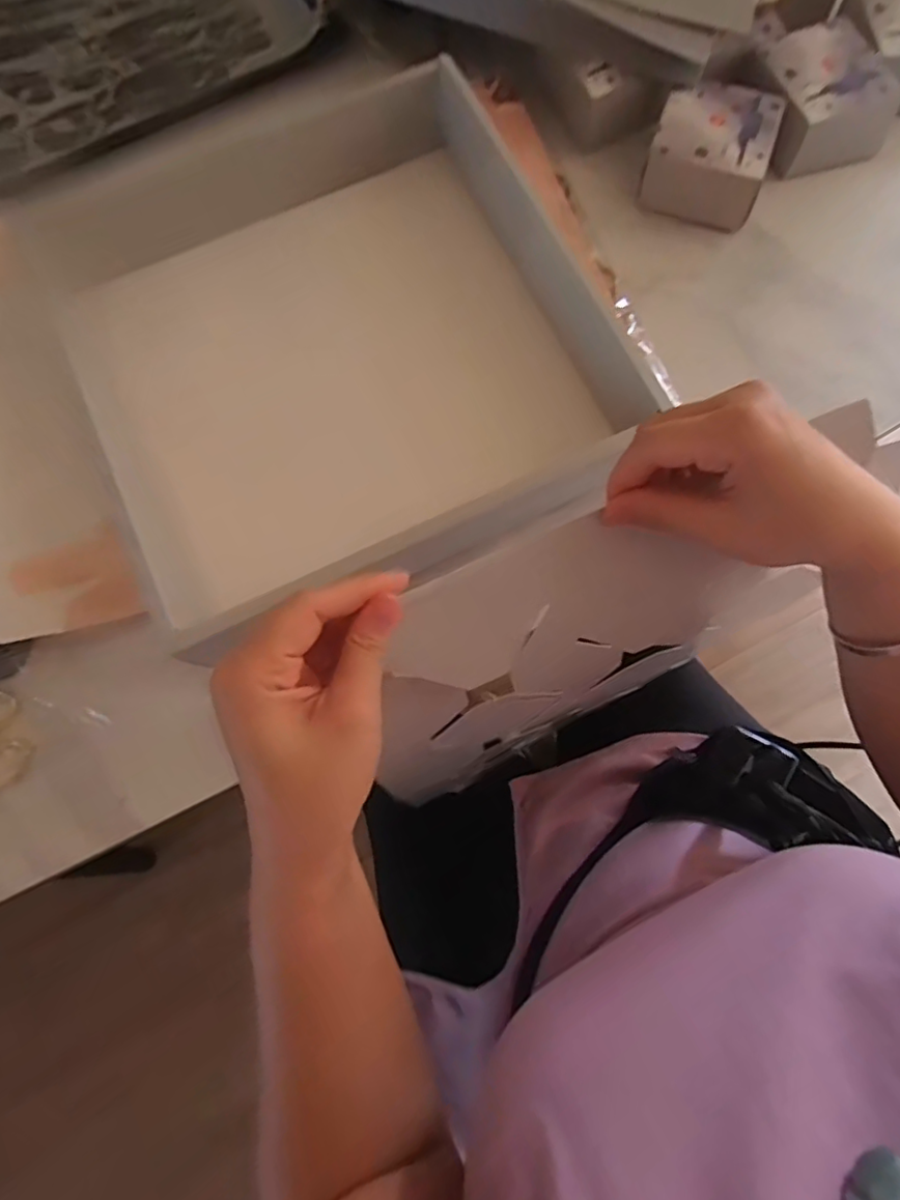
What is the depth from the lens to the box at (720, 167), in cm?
48.0
